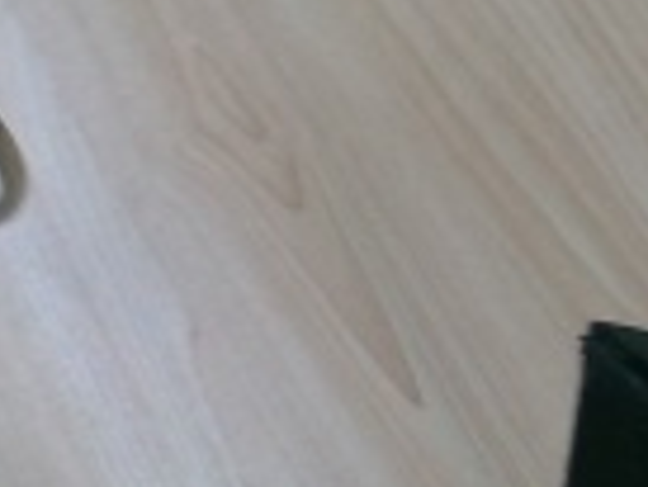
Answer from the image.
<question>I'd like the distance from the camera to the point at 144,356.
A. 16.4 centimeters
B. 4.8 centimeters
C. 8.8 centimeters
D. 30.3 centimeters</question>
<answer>D. 30.3 centimeters</answer>
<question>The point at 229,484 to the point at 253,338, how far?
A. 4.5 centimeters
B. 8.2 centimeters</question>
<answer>A. 4.5 centimeters</answer>
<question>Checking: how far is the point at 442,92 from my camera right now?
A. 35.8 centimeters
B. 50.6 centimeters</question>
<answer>A. 35.8 centimeters</answer>
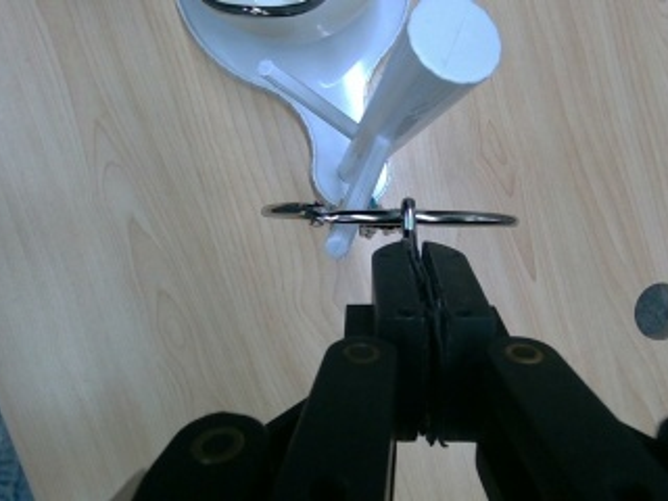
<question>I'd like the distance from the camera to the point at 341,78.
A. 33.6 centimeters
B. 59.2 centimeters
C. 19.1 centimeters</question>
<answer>A. 33.6 centimeters</answer>
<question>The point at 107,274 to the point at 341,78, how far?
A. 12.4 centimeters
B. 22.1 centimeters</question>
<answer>B. 22.1 centimeters</answer>
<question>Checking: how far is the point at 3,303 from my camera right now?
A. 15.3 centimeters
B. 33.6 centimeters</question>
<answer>B. 33.6 centimeters</answer>
